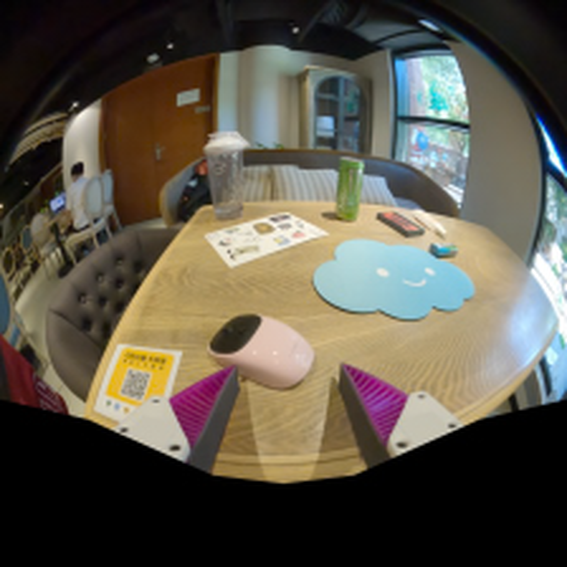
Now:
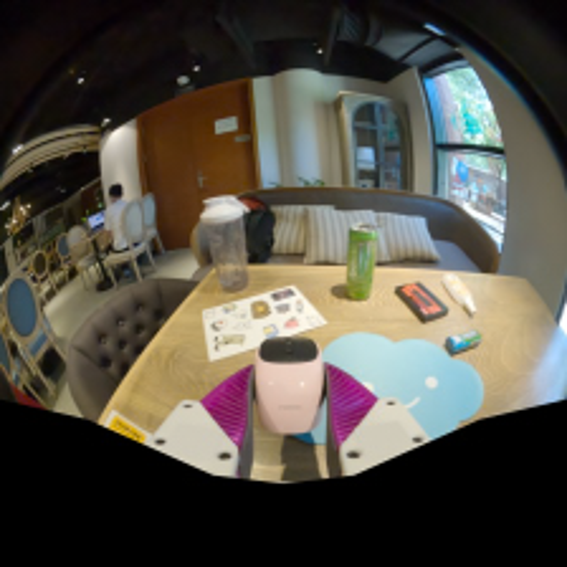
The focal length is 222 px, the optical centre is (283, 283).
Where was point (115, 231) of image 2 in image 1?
[76, 210]
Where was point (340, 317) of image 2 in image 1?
[338, 231]
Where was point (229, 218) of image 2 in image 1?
[233, 148]
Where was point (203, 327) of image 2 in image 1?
[211, 245]
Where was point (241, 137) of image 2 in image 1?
[202, 109]
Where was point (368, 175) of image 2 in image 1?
[325, 142]
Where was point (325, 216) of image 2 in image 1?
[290, 173]
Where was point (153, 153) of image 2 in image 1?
[113, 129]
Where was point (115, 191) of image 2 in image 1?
[77, 169]
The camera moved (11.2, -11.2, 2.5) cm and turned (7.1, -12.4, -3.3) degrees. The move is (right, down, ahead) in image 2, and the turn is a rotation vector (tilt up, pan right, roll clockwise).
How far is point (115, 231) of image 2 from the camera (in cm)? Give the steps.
Same point in image 1: (76, 210)
Lens distortion: too large to triangulate
Estimated depth ≈ 200.5 cm
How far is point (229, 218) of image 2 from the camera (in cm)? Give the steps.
Same point in image 1: (233, 148)
Lens distortion: too large to triangulate
Estimated depth ≈ 42.9 cm
